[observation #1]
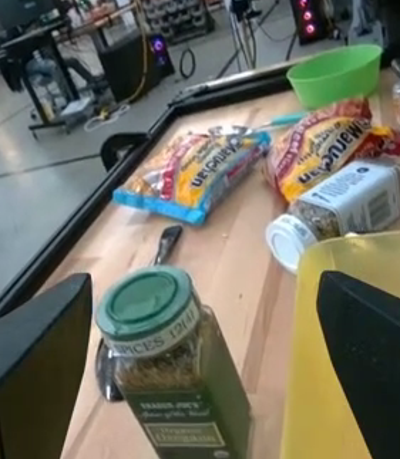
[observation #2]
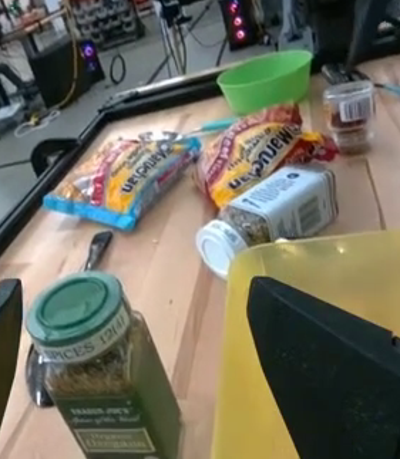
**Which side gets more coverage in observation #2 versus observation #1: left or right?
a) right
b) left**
a) right

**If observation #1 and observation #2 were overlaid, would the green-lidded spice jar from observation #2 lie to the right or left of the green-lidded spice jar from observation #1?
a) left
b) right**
a) left

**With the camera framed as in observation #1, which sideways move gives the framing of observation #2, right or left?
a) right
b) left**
a) right

